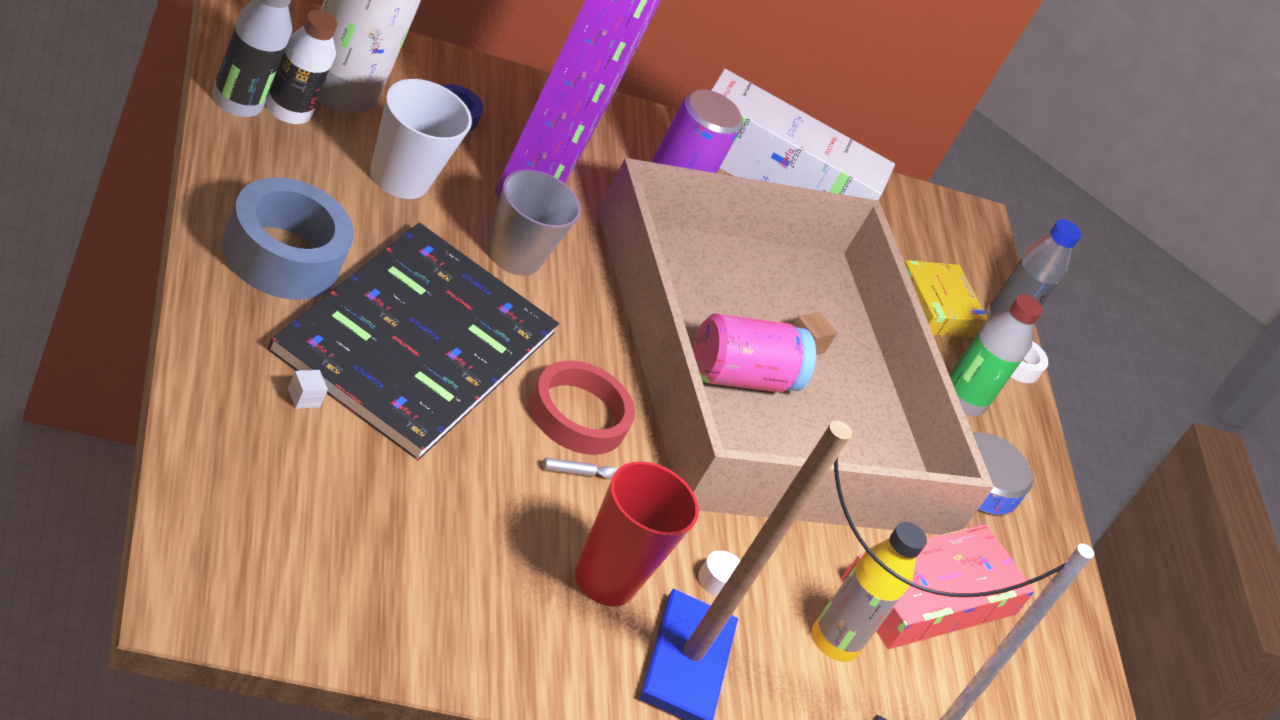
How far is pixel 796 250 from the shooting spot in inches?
99.43

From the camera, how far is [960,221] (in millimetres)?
2693

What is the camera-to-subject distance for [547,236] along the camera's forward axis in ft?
7.47

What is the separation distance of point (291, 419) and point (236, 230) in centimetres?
20.0

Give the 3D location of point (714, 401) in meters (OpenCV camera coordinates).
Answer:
(0.072, 0.040, 2.301)

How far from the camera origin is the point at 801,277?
98.26 inches

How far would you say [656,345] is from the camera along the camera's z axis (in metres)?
2.28

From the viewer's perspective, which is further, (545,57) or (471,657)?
(545,57)

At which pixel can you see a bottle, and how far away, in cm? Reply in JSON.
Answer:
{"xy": [303, 69], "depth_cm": 230.1}

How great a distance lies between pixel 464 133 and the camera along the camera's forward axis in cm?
229.1

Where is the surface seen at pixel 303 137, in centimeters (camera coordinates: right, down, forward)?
(-33.3, -22.0, 233.9)

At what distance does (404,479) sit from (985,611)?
0.56 m

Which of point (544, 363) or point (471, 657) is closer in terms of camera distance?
point (471, 657)

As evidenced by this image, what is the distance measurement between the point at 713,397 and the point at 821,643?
299mm

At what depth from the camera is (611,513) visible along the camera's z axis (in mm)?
1993

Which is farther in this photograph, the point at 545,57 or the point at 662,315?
the point at 545,57

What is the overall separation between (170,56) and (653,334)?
0.84 meters

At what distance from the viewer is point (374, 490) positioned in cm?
204.7
